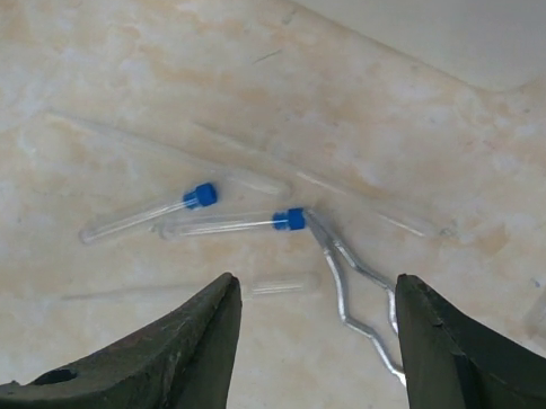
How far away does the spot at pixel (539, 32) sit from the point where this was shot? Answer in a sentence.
It's about 164 millimetres away.

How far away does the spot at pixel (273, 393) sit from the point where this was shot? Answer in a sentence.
It's about 286 millimetres away.

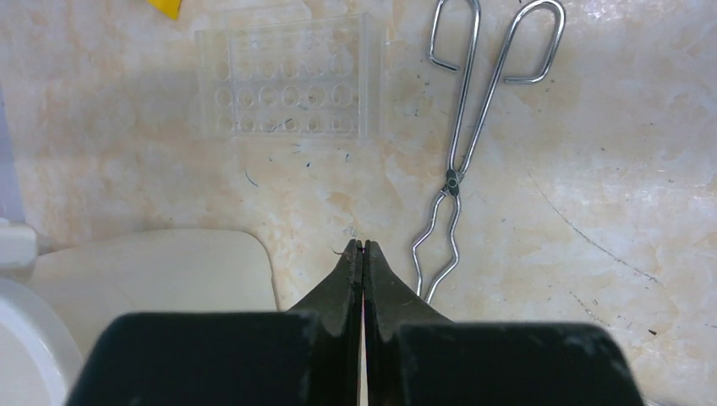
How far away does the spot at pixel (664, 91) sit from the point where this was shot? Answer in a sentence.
It's about 199 millimetres away.

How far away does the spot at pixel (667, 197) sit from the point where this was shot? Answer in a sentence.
It's about 209 millimetres away.

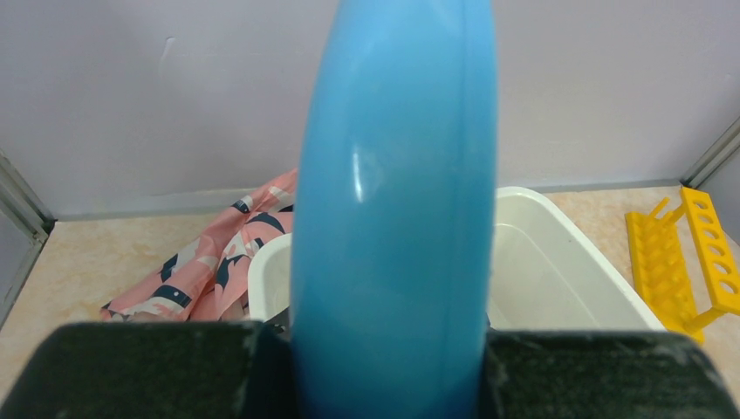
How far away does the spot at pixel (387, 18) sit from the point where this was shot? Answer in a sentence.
It's about 70 millimetres away.

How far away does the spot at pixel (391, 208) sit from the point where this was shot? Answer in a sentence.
It's about 65 millimetres away.

